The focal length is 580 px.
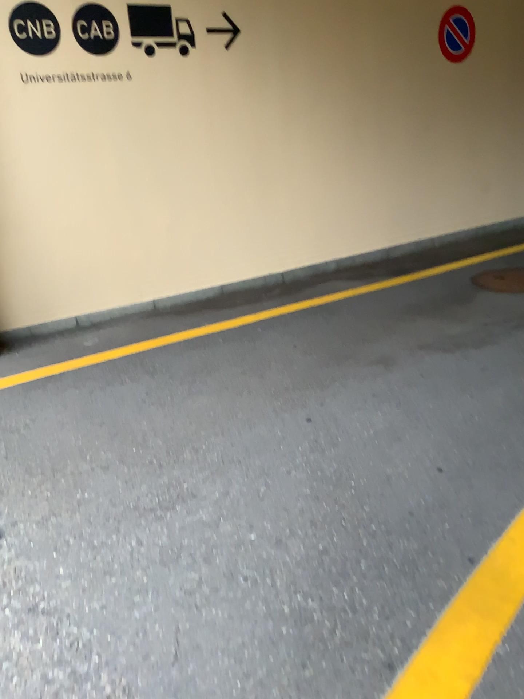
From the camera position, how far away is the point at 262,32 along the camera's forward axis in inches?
183

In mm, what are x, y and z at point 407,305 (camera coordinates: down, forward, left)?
(-276, 4430, -1118)

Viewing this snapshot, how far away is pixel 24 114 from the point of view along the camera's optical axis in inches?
156

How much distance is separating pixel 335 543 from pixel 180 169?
11.5ft

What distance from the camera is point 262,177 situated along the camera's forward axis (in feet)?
16.4

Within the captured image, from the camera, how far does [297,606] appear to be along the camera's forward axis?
1695mm

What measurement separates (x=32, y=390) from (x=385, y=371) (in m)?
2.03

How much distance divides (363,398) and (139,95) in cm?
290

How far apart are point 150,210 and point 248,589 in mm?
3440

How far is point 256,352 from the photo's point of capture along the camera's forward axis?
371 centimetres

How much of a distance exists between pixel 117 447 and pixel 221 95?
3.17 meters

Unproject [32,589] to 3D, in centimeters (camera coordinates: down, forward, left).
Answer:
(79, 185, 73)

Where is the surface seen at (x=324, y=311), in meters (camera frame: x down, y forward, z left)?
(-0.24, 4.47, -0.49)

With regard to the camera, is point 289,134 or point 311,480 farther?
point 289,134

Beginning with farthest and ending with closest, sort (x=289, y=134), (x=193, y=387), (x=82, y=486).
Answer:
(x=289, y=134)
(x=193, y=387)
(x=82, y=486)

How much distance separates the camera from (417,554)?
185 centimetres

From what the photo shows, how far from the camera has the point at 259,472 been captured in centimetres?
238

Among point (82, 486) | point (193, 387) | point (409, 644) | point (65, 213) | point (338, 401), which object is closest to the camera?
point (409, 644)

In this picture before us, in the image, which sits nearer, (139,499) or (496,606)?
(496,606)

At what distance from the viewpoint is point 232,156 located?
480cm

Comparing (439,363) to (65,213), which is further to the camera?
(65,213)

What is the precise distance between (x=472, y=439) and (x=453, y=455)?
0.17 meters

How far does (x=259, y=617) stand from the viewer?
1.67 metres
